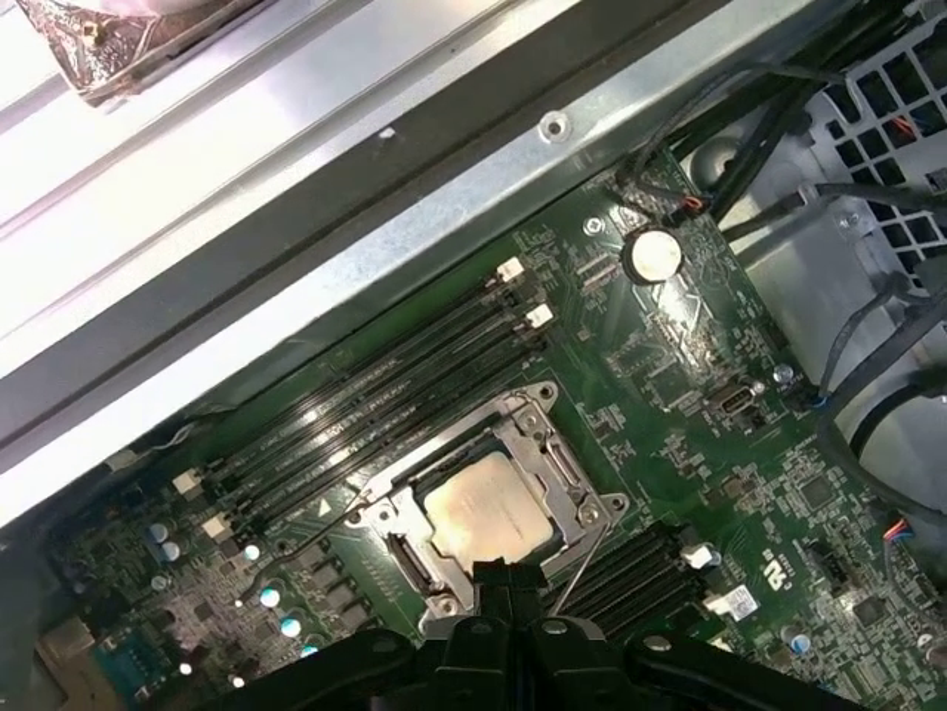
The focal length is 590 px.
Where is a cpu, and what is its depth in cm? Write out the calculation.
Location: (496, 511)
Endpoints: (440, 550), (529, 489)
Apparent span = √((529 − 440)² + (550 − 489)²) = 108 px
True span ≈ 4.5 cm
Distance from the camera = focal length × true span ÷ apparent span = 590 × 4.5 ÷ 108 = 24.6 cm
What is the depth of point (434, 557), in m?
0.240
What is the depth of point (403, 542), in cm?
24.5
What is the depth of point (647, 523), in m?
0.250
